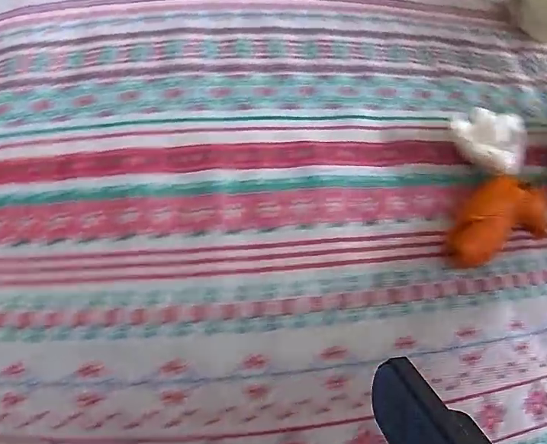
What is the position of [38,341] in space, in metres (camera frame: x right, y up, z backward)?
(-0.086, -0.045, -0.155)

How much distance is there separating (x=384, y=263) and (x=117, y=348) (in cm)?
11.1

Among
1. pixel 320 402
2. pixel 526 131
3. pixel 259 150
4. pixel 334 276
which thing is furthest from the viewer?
pixel 526 131

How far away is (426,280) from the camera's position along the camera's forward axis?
19.2cm

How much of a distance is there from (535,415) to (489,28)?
0.242m

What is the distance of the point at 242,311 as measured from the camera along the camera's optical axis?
0.173m

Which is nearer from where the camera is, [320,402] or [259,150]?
[320,402]

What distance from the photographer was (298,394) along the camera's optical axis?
6.40 inches

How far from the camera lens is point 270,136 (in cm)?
21.2

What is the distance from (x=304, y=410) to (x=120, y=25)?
0.212 meters

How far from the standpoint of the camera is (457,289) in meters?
0.192

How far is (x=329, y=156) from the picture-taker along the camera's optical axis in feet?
0.693

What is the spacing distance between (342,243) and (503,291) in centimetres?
8.1

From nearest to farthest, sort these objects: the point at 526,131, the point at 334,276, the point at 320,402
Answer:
1. the point at 320,402
2. the point at 334,276
3. the point at 526,131

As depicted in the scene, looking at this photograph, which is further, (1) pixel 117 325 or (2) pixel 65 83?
(2) pixel 65 83

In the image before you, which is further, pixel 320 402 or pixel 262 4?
pixel 262 4

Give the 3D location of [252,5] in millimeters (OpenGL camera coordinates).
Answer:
(-8, 125, -251)

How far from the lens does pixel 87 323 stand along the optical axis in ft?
0.529

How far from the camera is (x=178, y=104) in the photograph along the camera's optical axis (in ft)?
0.694

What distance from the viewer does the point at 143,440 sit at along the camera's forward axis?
146mm

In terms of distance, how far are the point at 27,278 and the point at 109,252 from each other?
0.115ft

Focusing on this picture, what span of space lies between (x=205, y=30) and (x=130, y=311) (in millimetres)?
155

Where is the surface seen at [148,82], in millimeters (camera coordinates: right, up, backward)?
(-59, 68, -215)
